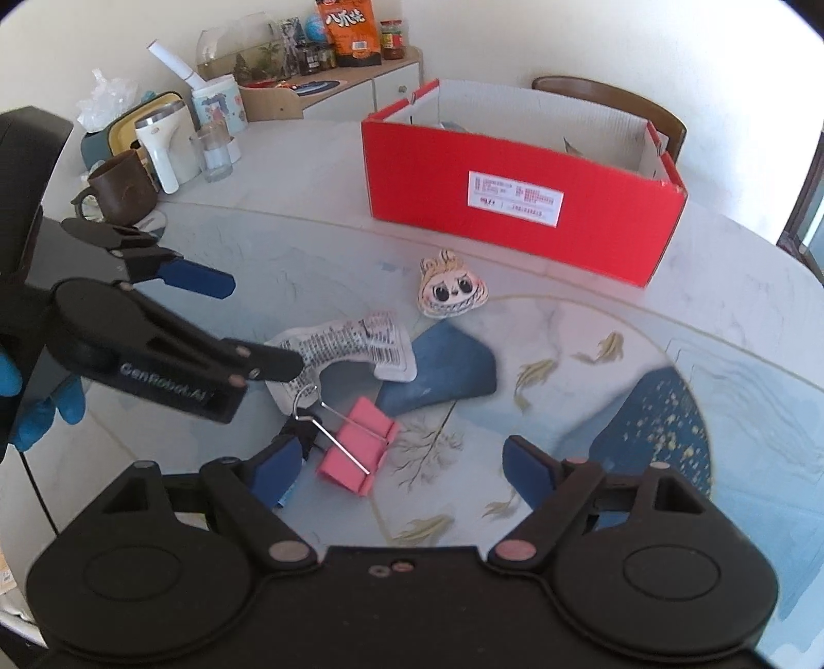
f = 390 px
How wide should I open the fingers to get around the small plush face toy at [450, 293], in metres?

0.04 m

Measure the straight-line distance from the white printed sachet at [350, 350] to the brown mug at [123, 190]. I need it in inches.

18 in

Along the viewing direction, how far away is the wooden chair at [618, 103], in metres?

0.75 m

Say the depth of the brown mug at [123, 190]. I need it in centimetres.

40 cm

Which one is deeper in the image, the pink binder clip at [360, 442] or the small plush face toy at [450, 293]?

the small plush face toy

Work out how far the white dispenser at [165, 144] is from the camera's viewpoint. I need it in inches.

16 in

